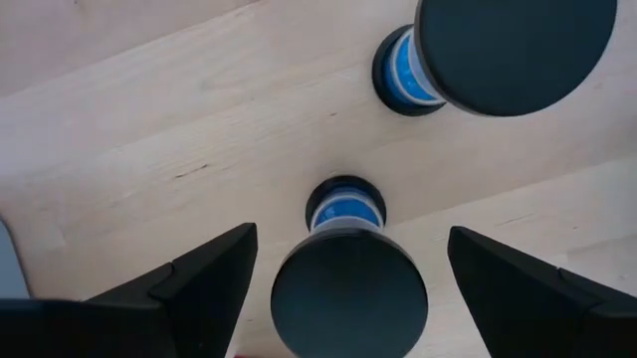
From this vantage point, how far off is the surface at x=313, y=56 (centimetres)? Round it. 17
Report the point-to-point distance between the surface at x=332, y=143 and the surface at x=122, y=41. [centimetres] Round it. 13
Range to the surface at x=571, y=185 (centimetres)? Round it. 18
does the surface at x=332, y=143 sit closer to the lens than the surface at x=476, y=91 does no
